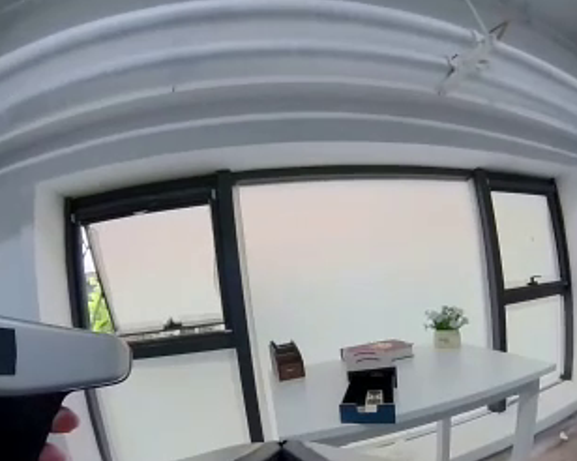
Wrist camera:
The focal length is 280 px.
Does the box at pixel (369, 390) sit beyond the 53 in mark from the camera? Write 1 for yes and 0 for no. 0
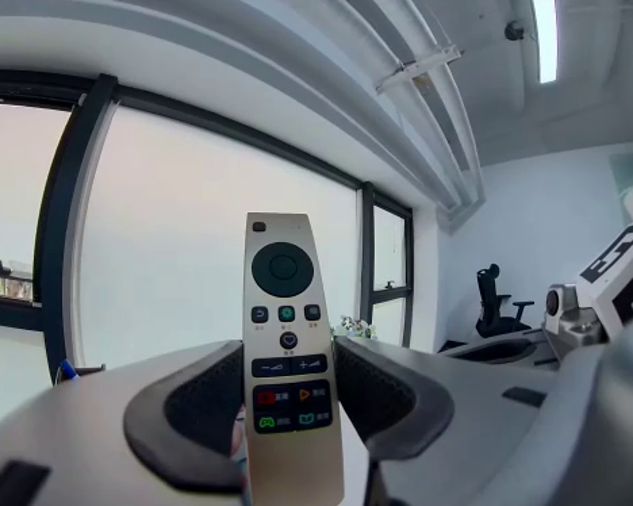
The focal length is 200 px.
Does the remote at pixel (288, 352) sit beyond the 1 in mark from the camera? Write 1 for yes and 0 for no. 1
